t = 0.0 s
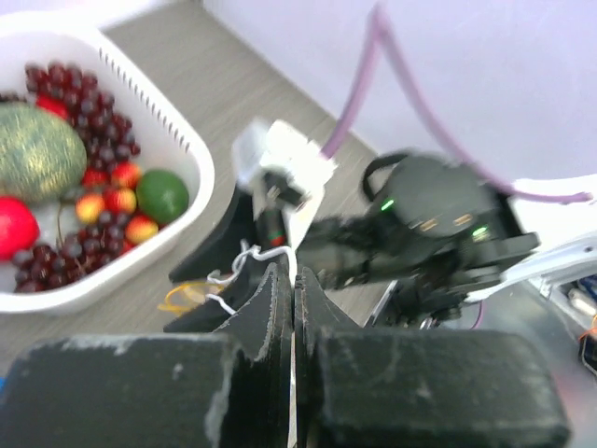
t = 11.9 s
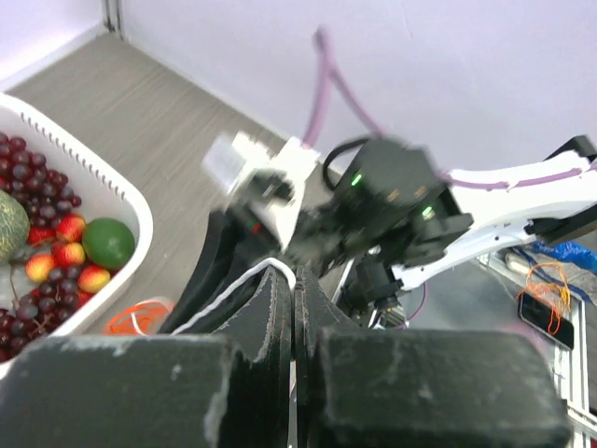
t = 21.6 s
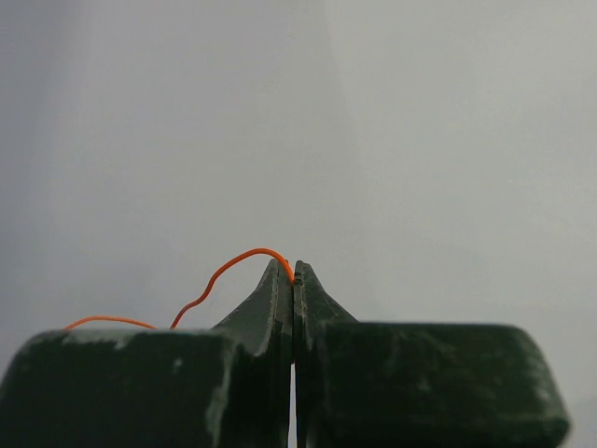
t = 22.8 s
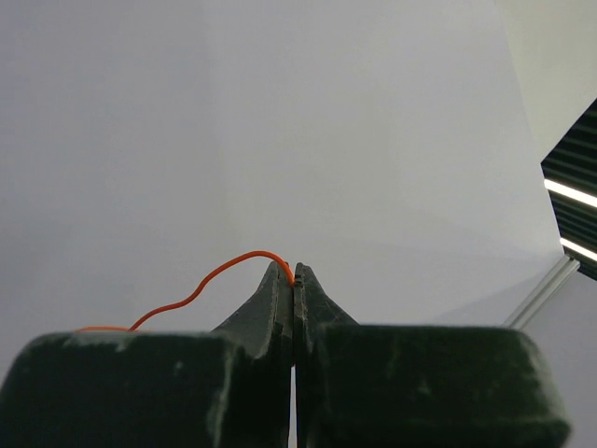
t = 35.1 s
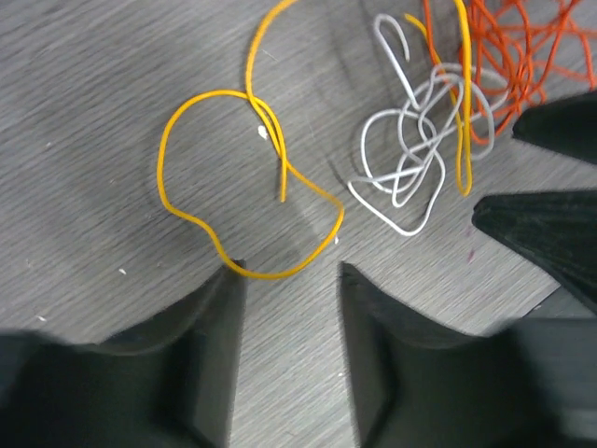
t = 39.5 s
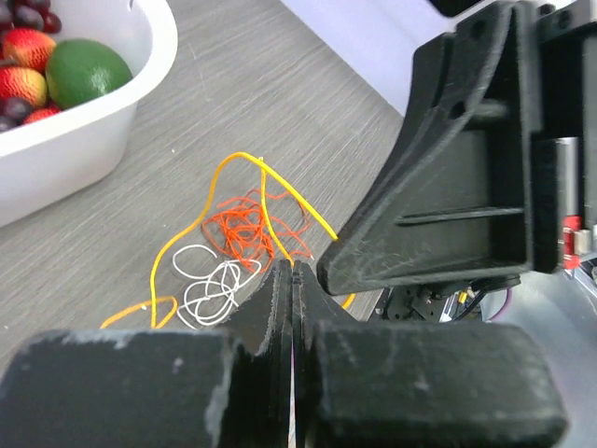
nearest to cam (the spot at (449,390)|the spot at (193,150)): the spot at (449,390)
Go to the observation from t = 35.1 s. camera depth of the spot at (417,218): 19.0 cm
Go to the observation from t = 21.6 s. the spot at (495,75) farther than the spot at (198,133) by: 5.8 cm
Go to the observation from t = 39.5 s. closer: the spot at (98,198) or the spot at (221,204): the spot at (98,198)
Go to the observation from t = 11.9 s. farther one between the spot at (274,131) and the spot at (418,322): the spot at (274,131)
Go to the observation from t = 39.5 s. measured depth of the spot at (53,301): 28.9 cm
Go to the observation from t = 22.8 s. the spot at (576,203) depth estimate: 278.0 cm
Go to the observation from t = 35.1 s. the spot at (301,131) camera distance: 15.7 cm
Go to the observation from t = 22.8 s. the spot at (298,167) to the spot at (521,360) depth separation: 34.1 cm
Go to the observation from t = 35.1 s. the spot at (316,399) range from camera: 19.8 cm
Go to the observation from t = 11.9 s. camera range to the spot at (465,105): 64.8 cm
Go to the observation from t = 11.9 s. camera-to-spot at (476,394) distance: 3.1 cm
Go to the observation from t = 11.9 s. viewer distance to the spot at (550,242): 45.7 cm
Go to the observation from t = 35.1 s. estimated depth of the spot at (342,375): 20.0 cm
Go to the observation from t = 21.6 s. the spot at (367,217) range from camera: 37.3 cm
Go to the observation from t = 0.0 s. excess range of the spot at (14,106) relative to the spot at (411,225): 21.3 cm
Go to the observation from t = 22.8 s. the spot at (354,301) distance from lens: 52.3 cm
